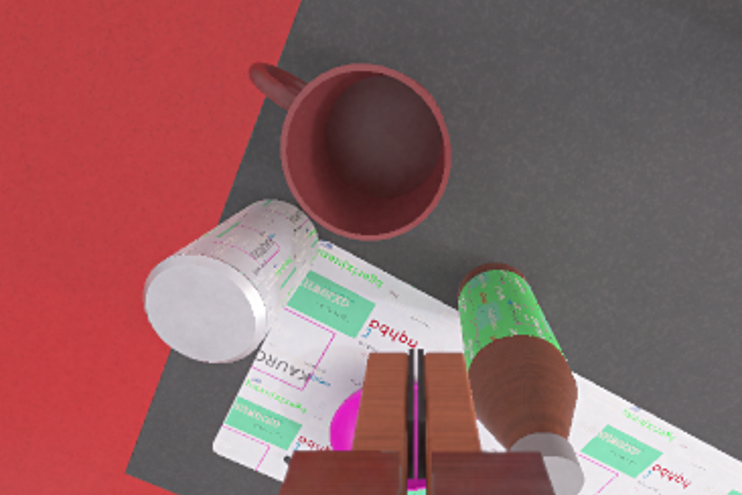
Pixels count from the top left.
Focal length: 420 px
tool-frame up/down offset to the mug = up by 5.0 centimetres
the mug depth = 29.5 centimetres
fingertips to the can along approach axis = 7.7 centimetres
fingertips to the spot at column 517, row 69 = right by 6.6 centimetres, up by 9.9 centimetres, forward by 19.3 centimetres
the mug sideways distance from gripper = left by 4.0 centimetres
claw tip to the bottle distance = 9.2 centimetres
